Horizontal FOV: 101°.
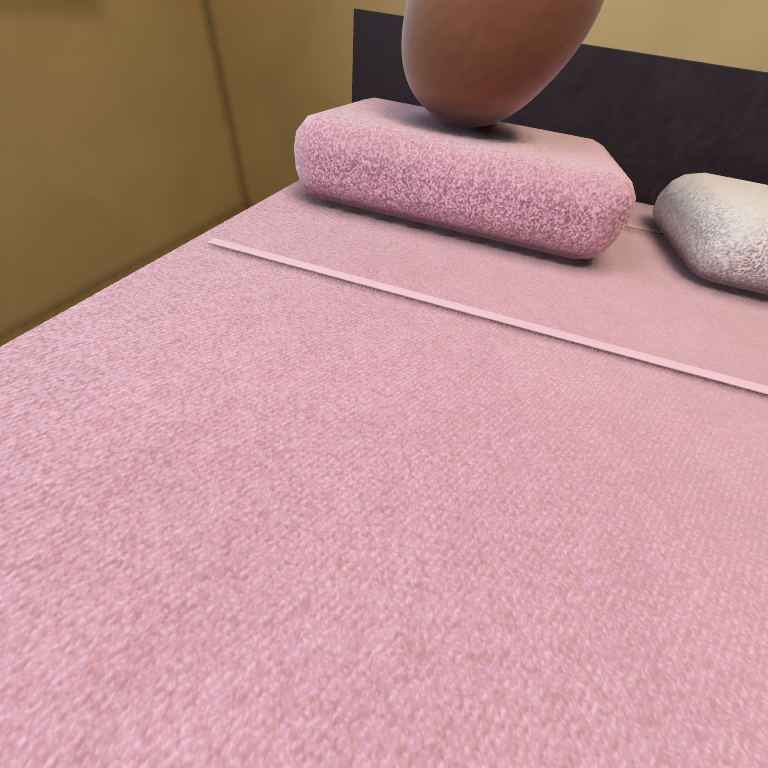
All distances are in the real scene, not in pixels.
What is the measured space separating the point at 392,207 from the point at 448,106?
0.551 feet

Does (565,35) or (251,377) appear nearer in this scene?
(251,377)

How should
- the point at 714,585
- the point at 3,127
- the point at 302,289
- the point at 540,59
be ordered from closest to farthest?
the point at 714,585, the point at 302,289, the point at 540,59, the point at 3,127

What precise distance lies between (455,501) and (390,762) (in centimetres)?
14.0

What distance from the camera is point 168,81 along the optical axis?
1.130 meters

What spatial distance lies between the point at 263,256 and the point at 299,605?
421mm

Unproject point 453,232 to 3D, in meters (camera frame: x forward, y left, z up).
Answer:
(0.581, -0.129, 0.281)

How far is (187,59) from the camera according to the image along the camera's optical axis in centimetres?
117.1

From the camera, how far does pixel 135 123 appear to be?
1069mm

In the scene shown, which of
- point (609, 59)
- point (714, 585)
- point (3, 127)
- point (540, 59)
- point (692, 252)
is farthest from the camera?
point (3, 127)

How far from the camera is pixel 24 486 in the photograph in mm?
216

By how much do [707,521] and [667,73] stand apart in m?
0.963

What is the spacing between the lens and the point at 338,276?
1.406 feet

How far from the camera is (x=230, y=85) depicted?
1326 millimetres

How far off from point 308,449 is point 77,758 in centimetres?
18.2

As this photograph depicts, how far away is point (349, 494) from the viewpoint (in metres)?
0.237

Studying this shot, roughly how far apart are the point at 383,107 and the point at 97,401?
724 mm

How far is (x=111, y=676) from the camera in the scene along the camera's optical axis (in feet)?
0.529

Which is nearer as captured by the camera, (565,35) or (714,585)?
(714,585)

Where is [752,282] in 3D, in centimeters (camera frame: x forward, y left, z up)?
(51.1, -60.3, 16.6)

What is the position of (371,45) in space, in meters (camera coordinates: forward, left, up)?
(0.790, 0.032, 0.854)

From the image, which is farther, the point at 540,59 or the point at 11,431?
the point at 540,59

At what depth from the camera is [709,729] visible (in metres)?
0.172
